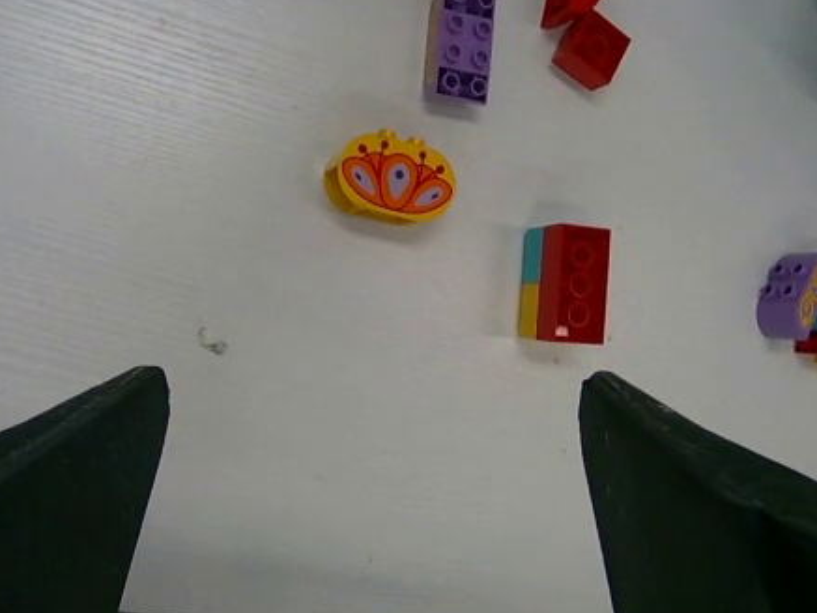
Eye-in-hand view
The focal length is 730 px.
Prompt: Grasp planning: width of the yellow-orange lego @ [387, 178]? Measure in millimeters. Leave out the unit.
Response: 41

Prompt: How long is the yellow-orange lego @ [387, 178] at its longest point? Measure in millimeters. Leave out the unit.
Response: 65

Prompt: Quick one: depth of the purple brick @ [795, 290]? Measure in millimeters. Leave out the unit.
Response: 455

Prompt: Give the 3D distance separating the purple brick @ [795, 290] and the yellow-orange lego @ [387, 178]. Measure in millimeters. Leave out the unit.
Response: 276

